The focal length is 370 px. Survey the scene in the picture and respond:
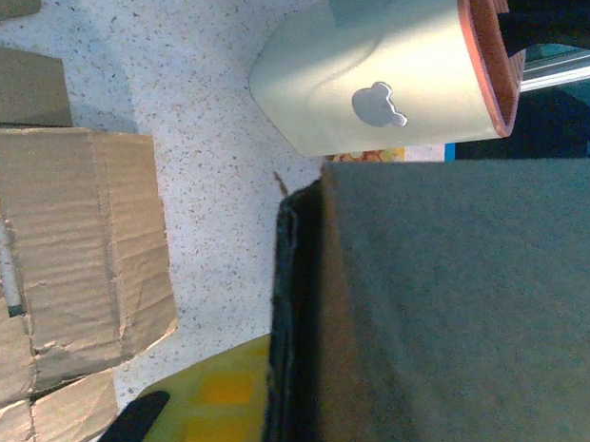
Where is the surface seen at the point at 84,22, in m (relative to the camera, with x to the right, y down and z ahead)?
(-0.143, -0.135, 0.247)

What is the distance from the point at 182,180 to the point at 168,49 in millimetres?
104

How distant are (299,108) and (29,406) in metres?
0.297

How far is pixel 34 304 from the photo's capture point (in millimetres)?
227

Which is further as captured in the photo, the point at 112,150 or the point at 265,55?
the point at 265,55

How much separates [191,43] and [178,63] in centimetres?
2.4

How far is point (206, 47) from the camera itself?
31.8 cm

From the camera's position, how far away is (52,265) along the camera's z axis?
234mm

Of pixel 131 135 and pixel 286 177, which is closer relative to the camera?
pixel 131 135

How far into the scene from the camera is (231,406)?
0.201 feet

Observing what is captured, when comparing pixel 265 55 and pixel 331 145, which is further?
pixel 331 145

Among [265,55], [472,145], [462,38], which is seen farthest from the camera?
[472,145]

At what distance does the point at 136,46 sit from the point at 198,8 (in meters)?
0.074

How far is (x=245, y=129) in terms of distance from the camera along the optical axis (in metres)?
0.351

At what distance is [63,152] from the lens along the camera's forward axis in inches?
8.94

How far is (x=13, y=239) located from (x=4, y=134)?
0.202ft

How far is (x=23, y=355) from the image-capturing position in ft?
0.734

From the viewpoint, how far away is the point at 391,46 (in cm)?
25.1

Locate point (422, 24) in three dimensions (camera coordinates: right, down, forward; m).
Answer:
(0.081, -0.125, 0.231)

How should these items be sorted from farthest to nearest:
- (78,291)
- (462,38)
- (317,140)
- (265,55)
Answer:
(317,140), (265,55), (78,291), (462,38)

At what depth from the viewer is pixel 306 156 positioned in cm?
40.8

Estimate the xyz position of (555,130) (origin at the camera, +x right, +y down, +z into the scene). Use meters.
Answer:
(0.471, -0.164, 0.663)

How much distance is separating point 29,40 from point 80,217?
4.44 inches
